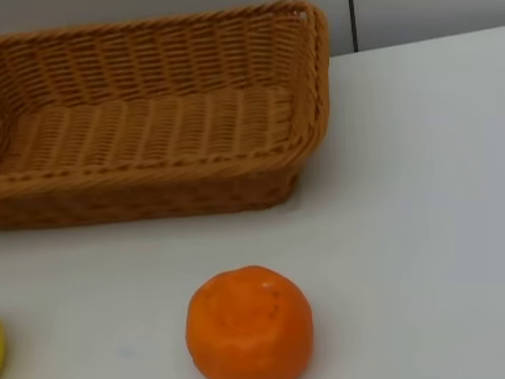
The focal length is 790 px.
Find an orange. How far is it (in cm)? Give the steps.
Position in the image: (249, 331)
Opposite edges: (186, 331), (314, 331)
Size in the image = 314 − 186 = 128 px
Physical size ≈ 7.0 cm
Depth = focal length × physical size ÷ size in the image = 790 × 7.0 ÷ 128 = 43.2 cm
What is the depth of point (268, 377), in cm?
42.0
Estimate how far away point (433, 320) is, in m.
0.461
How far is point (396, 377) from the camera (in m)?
0.440
